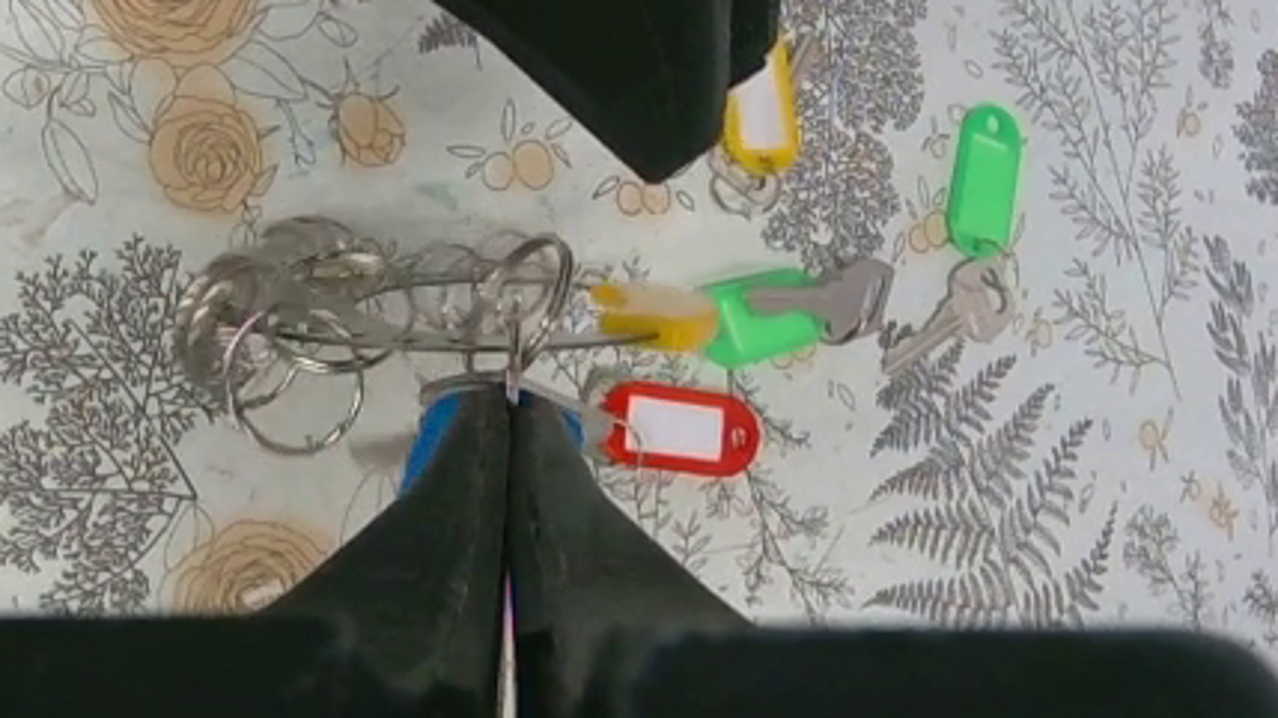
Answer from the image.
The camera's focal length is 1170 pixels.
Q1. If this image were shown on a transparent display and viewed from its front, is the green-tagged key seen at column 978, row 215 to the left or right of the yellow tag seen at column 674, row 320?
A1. right

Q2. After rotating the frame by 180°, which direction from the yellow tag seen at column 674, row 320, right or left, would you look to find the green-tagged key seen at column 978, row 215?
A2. left

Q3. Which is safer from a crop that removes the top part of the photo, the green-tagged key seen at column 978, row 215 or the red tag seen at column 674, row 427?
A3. the red tag

